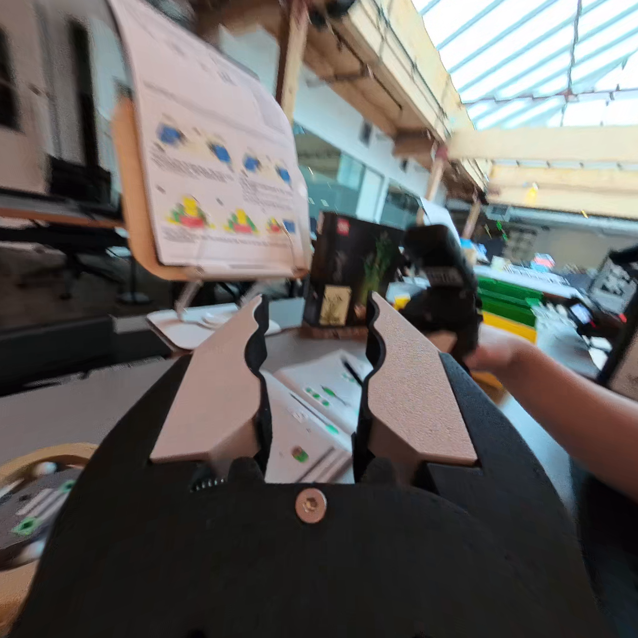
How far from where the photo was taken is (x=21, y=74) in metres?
2.52

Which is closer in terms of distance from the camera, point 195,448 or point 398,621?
point 398,621

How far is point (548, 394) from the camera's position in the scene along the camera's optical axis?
0.977ft

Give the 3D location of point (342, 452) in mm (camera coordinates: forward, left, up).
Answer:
(295, -26, -147)

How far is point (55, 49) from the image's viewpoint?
278.2 cm

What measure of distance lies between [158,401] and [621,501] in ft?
1.55

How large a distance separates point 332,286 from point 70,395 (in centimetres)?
43.4

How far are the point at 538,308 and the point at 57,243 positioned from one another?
248.1cm

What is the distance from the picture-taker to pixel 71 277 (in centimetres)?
214.9

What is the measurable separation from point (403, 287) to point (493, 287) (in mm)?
595

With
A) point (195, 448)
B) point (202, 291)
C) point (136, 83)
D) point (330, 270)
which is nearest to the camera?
point (195, 448)

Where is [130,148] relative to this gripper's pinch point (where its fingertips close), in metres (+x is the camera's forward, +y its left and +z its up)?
(0.192, 0.242, 0.205)

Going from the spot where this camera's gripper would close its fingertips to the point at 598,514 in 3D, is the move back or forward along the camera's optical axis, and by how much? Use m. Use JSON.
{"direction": "forward", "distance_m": 0.127}

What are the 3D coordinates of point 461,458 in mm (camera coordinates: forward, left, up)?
(61, -33, -32)

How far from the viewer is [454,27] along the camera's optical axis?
4.38 m

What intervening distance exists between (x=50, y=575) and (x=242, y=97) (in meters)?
0.61

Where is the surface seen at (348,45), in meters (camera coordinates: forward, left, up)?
(4.018, -0.441, 4.108)

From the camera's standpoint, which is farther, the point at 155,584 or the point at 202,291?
the point at 202,291

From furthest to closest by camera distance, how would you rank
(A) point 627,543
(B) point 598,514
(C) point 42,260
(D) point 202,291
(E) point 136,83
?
(C) point 42,260 → (D) point 202,291 → (E) point 136,83 → (B) point 598,514 → (A) point 627,543

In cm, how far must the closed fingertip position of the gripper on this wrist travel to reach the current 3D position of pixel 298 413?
22.7

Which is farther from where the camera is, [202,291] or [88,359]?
[202,291]

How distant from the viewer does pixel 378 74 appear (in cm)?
460.1

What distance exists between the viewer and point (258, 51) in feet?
12.04

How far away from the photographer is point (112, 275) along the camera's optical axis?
2.64 m

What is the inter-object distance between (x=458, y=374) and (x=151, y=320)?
0.56m

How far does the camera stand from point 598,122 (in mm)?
4935

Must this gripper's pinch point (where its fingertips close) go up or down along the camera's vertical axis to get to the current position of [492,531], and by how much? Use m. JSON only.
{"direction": "down", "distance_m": 0.054}
